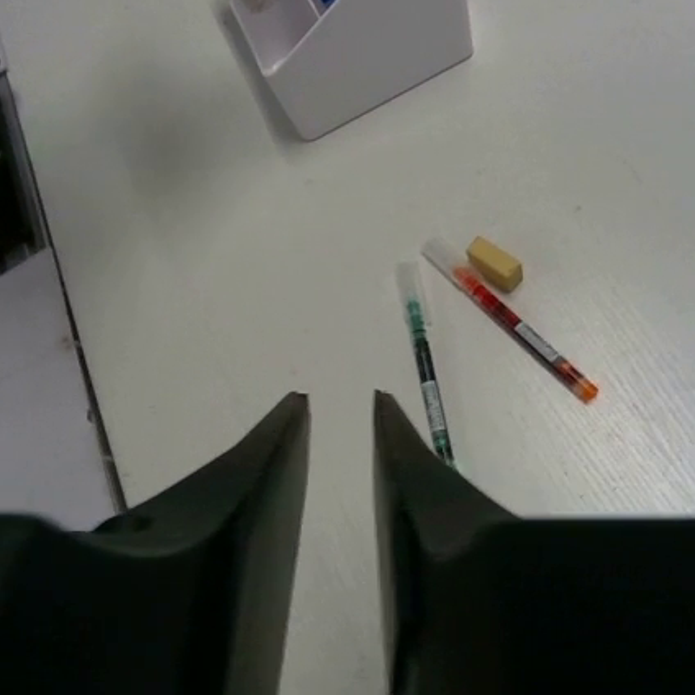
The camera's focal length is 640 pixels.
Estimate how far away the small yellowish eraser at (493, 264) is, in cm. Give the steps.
Real size ≈ 3.7 cm
Opposite edges: (468, 247), (520, 282)
Apparent size = √((520 - 468)² + (282 - 247)²) = 63 px
Depth = focal length × real size / apparent size = 640 × 3.7 / 63 = 37.6 cm
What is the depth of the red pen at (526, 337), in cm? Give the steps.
Real size ≈ 14.1 cm
Opposite edges: (428, 241), (590, 399)
Apparent size = √((590 - 428)² + (399 - 241)²) = 226 px
Depth = focal length × real size / apparent size = 640 × 14.1 / 226 = 39.9 cm
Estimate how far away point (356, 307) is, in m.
0.417
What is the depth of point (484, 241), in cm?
38.6
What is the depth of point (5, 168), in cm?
55.0
